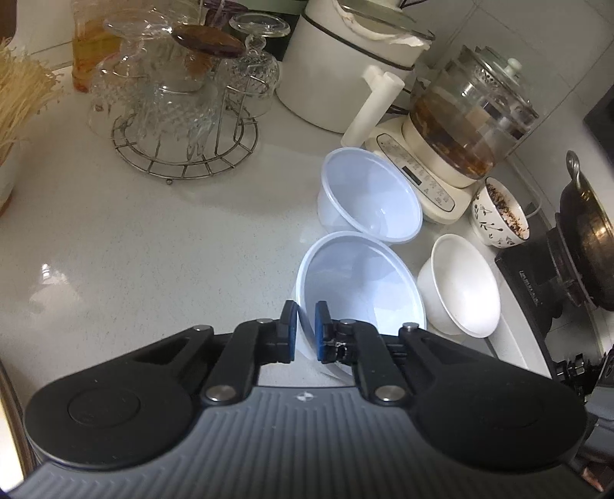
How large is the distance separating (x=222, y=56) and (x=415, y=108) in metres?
0.306

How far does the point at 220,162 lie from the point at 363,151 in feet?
0.503

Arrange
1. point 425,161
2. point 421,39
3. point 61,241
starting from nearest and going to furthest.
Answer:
point 61,241 → point 421,39 → point 425,161

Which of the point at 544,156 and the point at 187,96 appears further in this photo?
the point at 544,156

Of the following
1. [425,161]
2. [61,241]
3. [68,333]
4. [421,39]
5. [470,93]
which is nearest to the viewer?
[68,333]

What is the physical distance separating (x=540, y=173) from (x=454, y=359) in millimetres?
906

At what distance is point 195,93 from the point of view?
188mm

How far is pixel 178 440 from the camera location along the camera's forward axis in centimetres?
4.1

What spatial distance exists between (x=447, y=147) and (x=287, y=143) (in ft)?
0.695

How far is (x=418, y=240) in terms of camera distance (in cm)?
33.5

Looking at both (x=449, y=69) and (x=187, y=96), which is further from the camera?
(x=449, y=69)

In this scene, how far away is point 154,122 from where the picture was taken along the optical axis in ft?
0.642

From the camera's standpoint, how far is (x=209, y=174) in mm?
263

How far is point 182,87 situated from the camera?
0.589 feet

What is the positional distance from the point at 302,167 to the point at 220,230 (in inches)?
5.06

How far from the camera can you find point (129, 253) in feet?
0.644

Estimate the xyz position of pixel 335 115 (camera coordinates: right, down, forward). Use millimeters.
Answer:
(38, -162, 350)

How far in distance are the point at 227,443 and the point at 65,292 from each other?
0.666 feet

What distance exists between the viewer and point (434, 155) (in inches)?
13.92

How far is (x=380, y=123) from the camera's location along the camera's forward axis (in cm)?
38.4

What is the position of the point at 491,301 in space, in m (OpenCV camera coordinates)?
(0.213, 0.071, 0.276)

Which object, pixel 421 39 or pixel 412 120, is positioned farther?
pixel 412 120

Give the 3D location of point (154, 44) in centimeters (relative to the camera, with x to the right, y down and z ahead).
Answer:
(-11.2, -14.5, 15.4)
